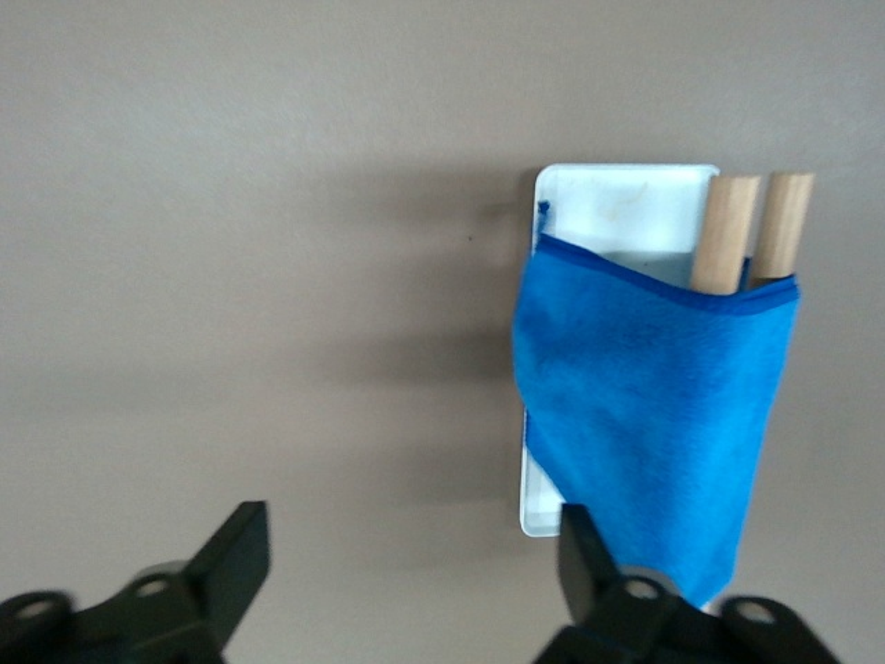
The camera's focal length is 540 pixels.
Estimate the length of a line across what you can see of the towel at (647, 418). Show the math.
Real size ≈ 12.1 cm
Endpoints: (518, 389), (761, 445)
Size in pixels = √((761 − 518)² + (445 − 389)²) = 249 px
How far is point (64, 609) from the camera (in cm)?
10.0
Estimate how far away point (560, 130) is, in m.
0.301
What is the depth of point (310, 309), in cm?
31.8
